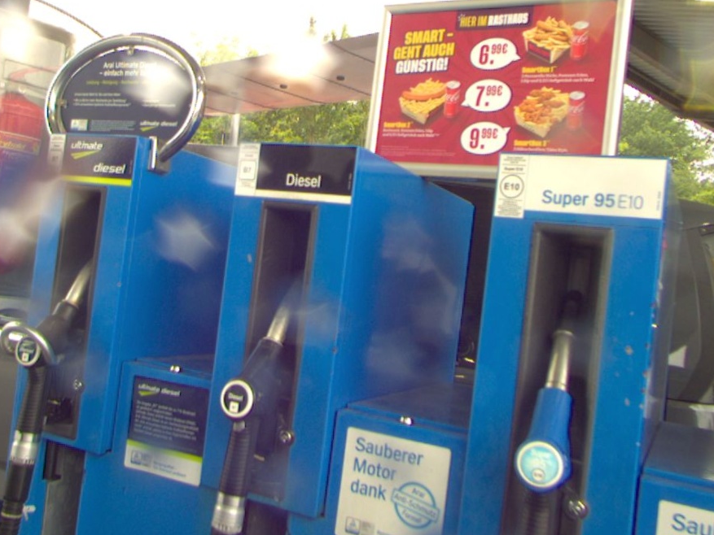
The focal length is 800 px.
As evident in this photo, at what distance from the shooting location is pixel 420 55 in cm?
130

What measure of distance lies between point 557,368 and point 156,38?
4.92 feet

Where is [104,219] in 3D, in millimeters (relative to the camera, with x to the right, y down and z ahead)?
(-428, -78, 1315)

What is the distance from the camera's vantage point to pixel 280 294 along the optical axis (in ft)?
5.99

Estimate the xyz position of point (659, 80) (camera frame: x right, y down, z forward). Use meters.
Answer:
(0.46, -0.28, 1.33)

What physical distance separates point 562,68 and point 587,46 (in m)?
0.07

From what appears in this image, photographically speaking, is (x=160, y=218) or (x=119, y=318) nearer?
(x=160, y=218)

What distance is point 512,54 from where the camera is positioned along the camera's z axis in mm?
1304

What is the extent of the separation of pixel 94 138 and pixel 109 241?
8.0 inches

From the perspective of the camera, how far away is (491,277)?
169 cm

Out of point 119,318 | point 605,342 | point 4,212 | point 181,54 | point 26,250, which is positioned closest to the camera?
point 181,54

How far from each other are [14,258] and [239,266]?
0.52 metres

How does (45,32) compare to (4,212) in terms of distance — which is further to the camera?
(45,32)

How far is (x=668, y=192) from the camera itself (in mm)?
1327

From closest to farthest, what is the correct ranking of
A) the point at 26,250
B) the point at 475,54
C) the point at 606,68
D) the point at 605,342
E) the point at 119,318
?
the point at 606,68, the point at 475,54, the point at 26,250, the point at 605,342, the point at 119,318

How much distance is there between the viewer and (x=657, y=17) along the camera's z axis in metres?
1.28

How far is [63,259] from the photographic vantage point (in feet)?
6.06

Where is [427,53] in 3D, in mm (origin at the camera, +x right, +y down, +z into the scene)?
(125, -380, 1503)

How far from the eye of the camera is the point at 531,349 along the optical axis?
231 cm

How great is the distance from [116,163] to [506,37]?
700 millimetres

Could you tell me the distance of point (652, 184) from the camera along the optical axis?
114cm

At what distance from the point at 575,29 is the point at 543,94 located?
11 centimetres
